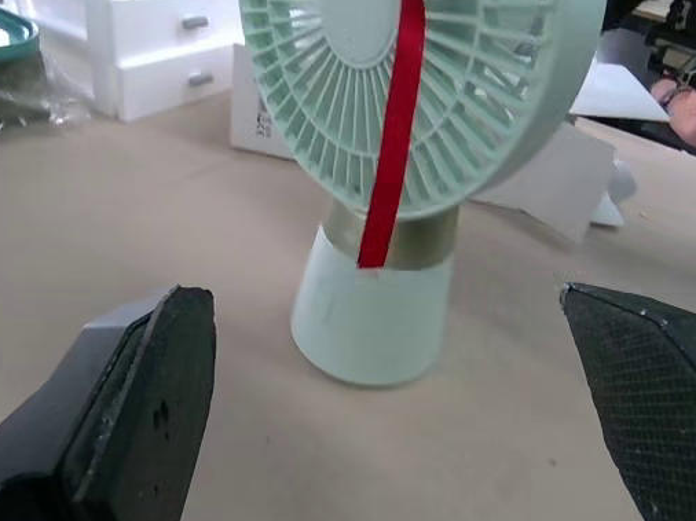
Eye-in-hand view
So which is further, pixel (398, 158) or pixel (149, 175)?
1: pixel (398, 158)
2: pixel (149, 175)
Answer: 2
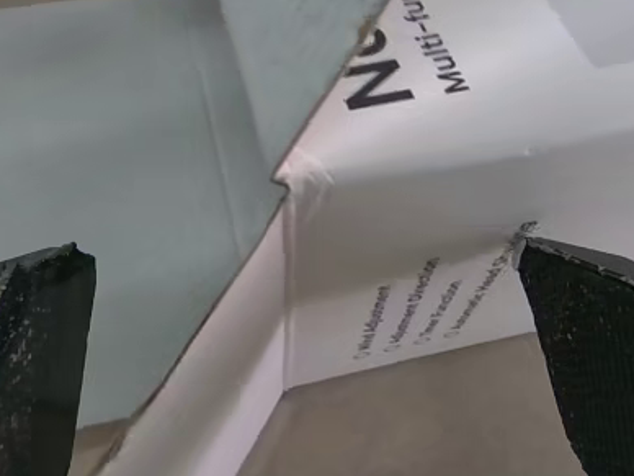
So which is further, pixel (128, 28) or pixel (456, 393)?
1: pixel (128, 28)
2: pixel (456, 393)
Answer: 1
